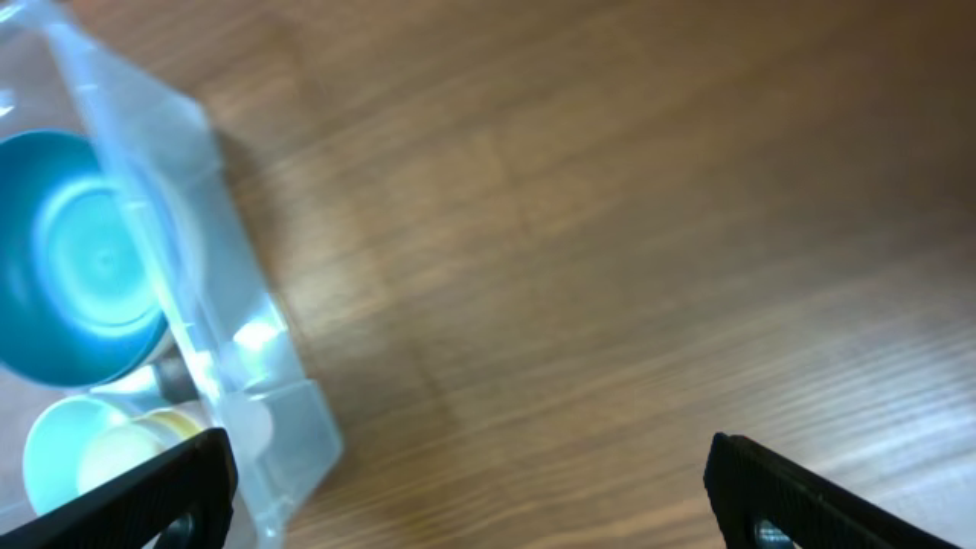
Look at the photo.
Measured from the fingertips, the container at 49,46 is 0.42 metres away.
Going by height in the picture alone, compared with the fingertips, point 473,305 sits higher.
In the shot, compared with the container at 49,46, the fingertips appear lower.
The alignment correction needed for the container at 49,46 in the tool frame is 0.30 metres to the left and 0.07 metres up.
